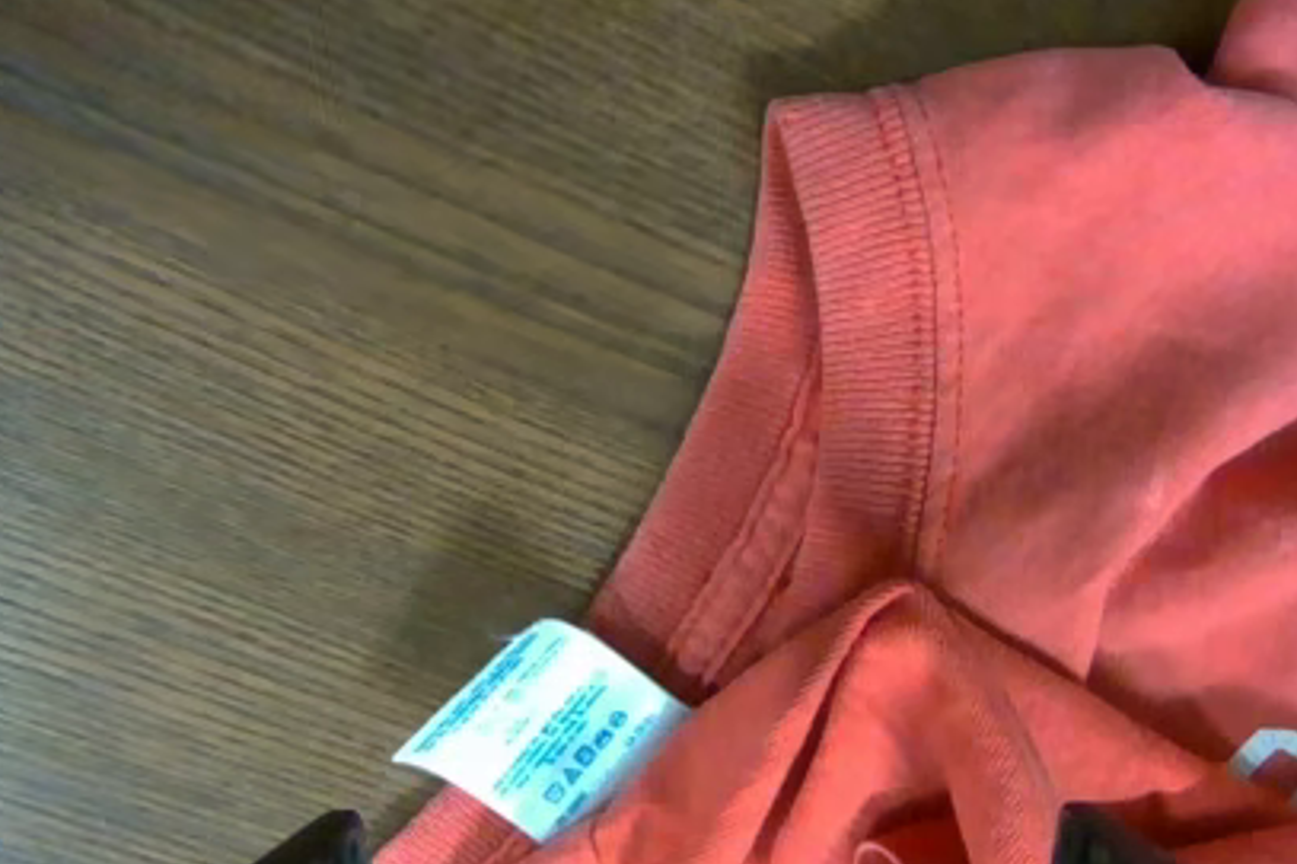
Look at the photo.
> Would the small white neck tag seen at (559, 718) make it through a 20 millimeters-wide passage? Yes or no?
No
> Could you estimate how far the small white neck tag seen at (559, 718) is from the camera?
168 millimeters
